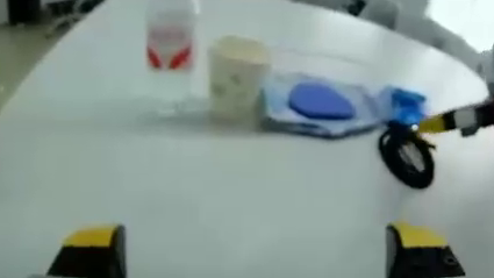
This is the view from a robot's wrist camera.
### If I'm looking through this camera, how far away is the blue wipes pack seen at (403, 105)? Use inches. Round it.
About 15 in.

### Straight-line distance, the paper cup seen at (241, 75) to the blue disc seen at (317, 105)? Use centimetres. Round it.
It's about 13 cm.

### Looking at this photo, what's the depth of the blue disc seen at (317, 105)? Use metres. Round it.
I'd say 0.33 m.

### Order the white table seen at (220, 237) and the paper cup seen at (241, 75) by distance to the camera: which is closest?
The white table.

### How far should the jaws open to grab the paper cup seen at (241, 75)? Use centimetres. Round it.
That'd be about 6 cm.

